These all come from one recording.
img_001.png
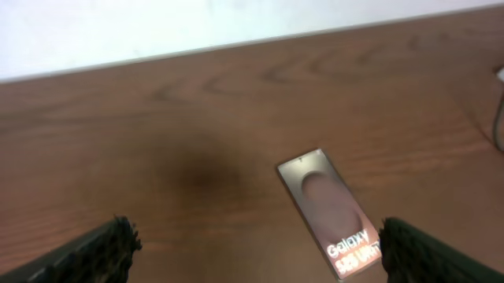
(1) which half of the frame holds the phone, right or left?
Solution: right
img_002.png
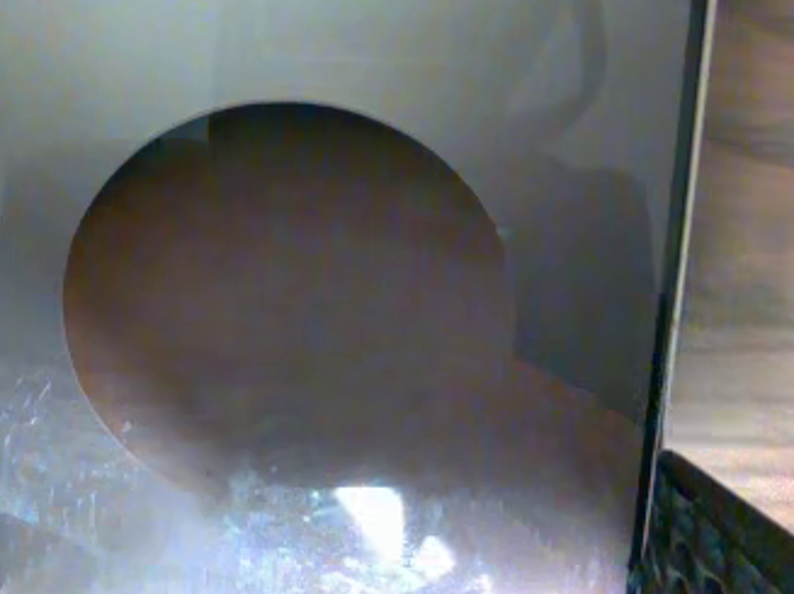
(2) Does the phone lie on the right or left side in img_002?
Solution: left
